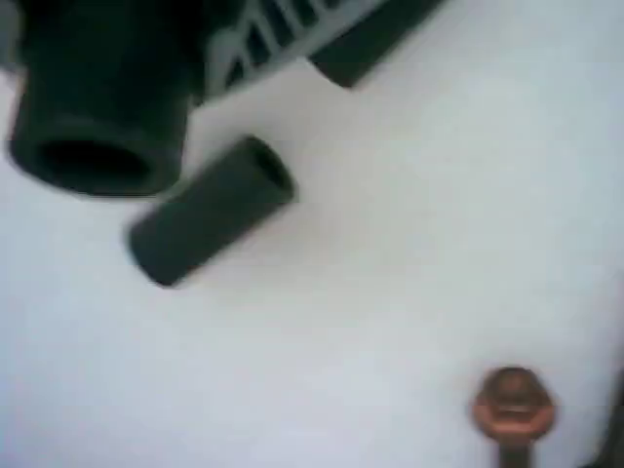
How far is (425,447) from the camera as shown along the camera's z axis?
184mm

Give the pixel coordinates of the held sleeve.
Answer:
[98, 106]
